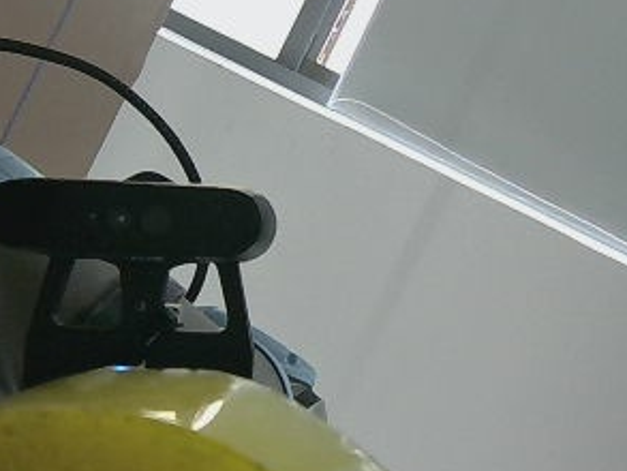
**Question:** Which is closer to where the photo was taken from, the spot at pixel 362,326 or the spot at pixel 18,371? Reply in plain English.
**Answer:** The spot at pixel 18,371.

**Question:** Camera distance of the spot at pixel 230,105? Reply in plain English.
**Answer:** Somewhere near 2.60 m.

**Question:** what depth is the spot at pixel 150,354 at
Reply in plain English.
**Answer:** 0.32 m from the camera.

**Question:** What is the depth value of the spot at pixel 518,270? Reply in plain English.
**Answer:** That's 2.58 m.

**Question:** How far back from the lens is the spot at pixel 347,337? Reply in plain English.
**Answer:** Depth: 2.63 m.

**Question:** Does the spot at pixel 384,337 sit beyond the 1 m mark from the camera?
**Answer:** Yes

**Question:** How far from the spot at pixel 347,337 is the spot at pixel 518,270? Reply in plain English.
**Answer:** I'd say 0.48 m.

